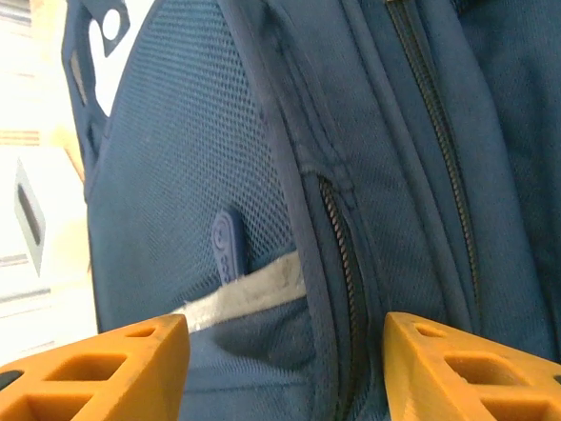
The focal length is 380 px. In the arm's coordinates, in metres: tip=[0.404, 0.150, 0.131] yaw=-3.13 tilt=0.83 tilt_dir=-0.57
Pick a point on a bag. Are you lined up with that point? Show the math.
Bag: at (356, 145)
Spot straight below the gripper: (286, 331)
Gap right in the image ≈ 0.009 m
Gap up in the image ≈ 0.047 m
Image right, in the arm's axes = (cos(yaw), sin(yaw)) = (cos(-3.13), sin(-3.13)) = (-1.000, -0.012)
Image up, in the arm's axes = (-sin(yaw), cos(yaw)) = (0.012, -1.000)
Move = gap right × image right + gap up × image up = 0.009 × (-1.000, -0.012) + 0.047 × (0.012, -1.000) = (-0.008, -0.047) m
New position = tip + move = (0.404, 0.150) + (-0.008, -0.047) = (0.396, 0.103) m
Distance to move = √((-0.008)² + (-0.047)²) = 0.048 m
Lined up (within 0.02 m)? 0.048 ≥ 0.02, so no
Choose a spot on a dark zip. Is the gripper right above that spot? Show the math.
Dark zip: at (341, 231)
Spot straight below the gripper: (286, 331)
Gap right in the image ≈ 0.013 m
Gap up in the image ≈ 0.026 m
Image right, in the arm's axes = (cos(yaw), sin(yaw)) = (cos(-3.13), sin(-3.13)) = (-1.000, -0.012)
Image up, in the arm's axes = (-sin(yaw), cos(yaw)) = (0.012, -1.000)
Move = gap right × image right + gap up × image up = 0.013 × (-1.000, -0.012) + 0.026 × (0.012, -1.000) = (-0.013, -0.026) m
New position = tip + move = (0.404, 0.150) + (-0.013, -0.026) = (0.391, 0.124) m
Distance to move = √((-0.013)² + (-0.026)²) = 0.029 m
Lined up (within 0.02 m)? 0.029 ≥ 0.02, so no
